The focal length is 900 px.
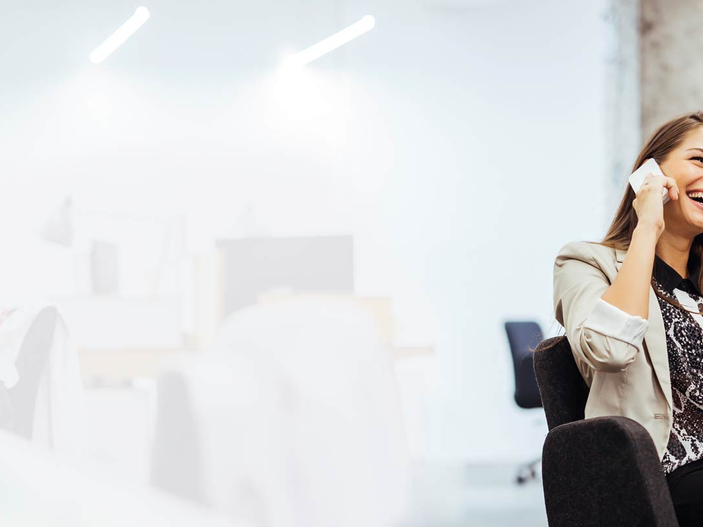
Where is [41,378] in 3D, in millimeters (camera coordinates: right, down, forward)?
(-918, 342, 2800)

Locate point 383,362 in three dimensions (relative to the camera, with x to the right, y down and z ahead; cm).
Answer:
(12, 37, 336)

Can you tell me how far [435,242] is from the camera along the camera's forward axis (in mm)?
3592

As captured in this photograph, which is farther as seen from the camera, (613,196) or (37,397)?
(613,196)

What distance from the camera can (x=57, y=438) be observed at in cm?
280

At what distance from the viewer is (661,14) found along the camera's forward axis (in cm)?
466

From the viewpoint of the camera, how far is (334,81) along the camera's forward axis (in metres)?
3.32

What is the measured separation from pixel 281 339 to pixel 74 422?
70cm

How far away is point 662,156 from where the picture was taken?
1.78 meters

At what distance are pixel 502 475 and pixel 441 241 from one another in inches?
49.1

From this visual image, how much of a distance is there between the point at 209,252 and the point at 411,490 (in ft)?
3.85

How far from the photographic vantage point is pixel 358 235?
3.34 metres

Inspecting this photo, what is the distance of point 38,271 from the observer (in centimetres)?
282

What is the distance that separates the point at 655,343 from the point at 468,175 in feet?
7.33

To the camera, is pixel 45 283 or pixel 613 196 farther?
pixel 613 196

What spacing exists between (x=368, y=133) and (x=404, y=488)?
133 cm

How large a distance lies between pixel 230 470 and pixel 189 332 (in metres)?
0.47

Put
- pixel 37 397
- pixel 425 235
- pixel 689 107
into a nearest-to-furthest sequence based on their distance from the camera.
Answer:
pixel 37 397 < pixel 425 235 < pixel 689 107

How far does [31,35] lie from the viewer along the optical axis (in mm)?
2900

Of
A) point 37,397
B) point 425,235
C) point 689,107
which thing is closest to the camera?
point 37,397

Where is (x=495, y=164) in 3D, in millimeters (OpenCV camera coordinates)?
(634, -434, 3937)

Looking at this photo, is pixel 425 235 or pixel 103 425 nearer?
pixel 103 425

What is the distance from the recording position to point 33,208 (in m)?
2.85
